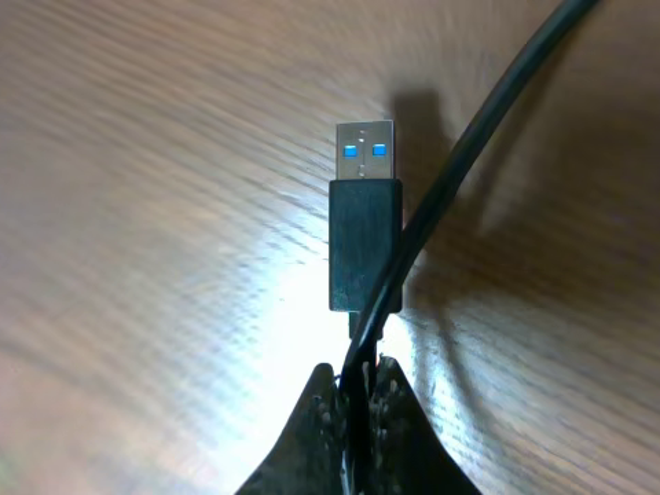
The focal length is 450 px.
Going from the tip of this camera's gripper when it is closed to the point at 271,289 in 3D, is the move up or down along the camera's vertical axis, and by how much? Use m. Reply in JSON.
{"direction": "up", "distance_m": 0.022}

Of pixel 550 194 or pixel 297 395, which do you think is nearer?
pixel 550 194

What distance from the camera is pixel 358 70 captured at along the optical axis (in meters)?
0.107

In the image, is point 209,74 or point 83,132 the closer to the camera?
point 209,74

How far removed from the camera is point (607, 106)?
9.0 centimetres

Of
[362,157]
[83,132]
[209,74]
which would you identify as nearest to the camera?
[362,157]

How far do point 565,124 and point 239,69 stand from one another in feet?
0.267

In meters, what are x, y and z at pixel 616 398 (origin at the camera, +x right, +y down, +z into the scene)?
(0.068, 0.036, 0.102)

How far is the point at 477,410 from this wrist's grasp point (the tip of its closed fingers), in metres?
0.042

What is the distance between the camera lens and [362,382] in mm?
92

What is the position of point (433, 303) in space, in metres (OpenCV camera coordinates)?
(0.027, 0.014, 0.113)

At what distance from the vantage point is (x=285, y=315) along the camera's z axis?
0.131m

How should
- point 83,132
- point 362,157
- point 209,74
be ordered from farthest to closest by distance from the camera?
point 83,132, point 209,74, point 362,157

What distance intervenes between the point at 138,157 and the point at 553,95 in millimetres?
115

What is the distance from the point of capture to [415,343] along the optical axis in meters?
0.118

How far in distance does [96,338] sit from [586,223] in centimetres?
15.9

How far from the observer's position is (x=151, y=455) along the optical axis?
0.542 feet

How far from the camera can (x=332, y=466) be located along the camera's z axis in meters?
0.069

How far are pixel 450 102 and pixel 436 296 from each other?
0.047 m

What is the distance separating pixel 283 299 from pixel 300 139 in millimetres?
45

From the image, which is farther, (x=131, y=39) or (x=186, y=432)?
(x=186, y=432)

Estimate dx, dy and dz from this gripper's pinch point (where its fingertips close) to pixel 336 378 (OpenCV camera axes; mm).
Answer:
(-2, -5, 4)

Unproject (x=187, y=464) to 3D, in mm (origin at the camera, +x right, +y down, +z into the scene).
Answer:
(-50, 77, 159)

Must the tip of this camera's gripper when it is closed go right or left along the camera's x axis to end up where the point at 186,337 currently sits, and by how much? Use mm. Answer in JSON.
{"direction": "left", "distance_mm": 50}

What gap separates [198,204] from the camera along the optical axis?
0.436 ft

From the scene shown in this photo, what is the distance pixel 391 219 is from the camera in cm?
8.8

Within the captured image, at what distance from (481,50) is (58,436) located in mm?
205
